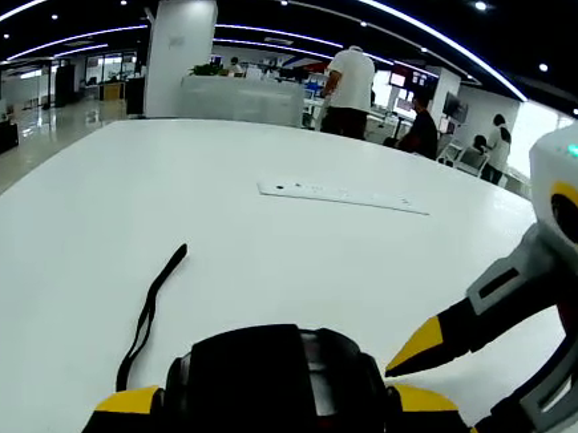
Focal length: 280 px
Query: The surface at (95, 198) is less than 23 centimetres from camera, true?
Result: nope
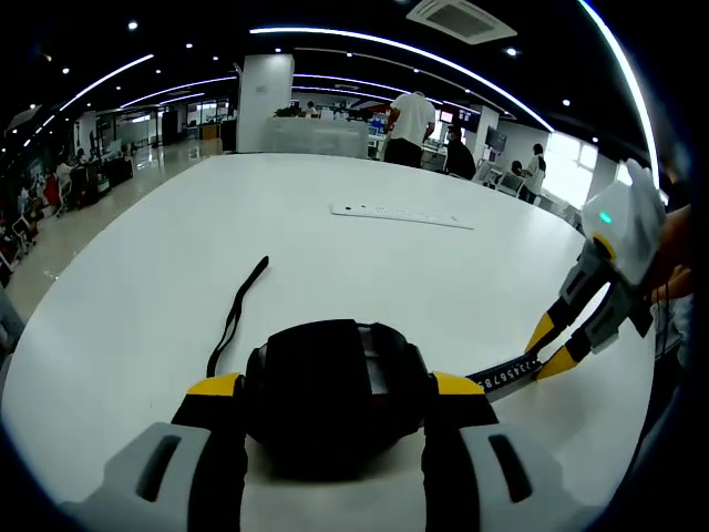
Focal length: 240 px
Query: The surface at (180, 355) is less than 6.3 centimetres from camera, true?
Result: nope
